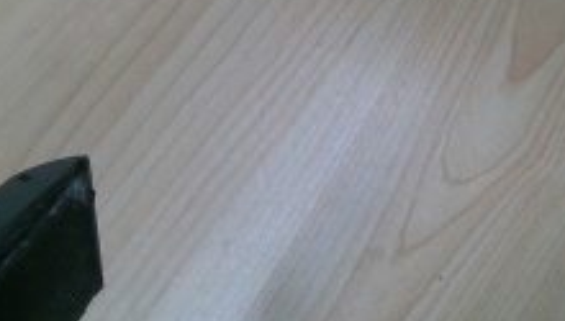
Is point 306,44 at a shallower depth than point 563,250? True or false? false
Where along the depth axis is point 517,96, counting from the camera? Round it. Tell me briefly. Roughly 19 cm.
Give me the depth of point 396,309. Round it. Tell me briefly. Approximately 17 cm.
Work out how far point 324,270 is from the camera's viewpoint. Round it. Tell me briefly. 18 cm or so.
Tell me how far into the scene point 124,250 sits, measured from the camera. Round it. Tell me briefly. Roughly 19 cm from the viewpoint.
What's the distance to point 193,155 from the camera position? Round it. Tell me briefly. 20 cm, roughly.
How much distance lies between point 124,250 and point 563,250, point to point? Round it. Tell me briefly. Looks like 14 cm.
